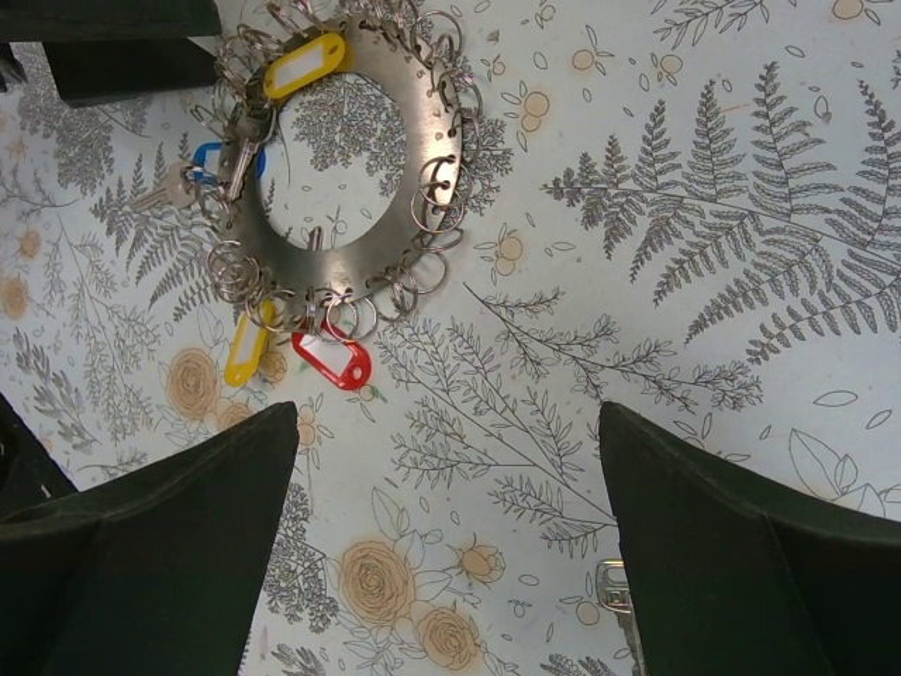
(1) For the red tag at pixel [334, 359] to switch to the other side of the gripper, must it move right or left in the camera's view?
Solution: right
(2) If this photo were flipped vertically, top to bottom, would the loose key at pixel [615, 589] be on the left or right side of the red tag at pixel [334, 359]?
Solution: right
(3) Which half of the picture would contain the loose key at pixel [615, 589], right or left, after a flip that keeps the left and right edges where they are?
Solution: right
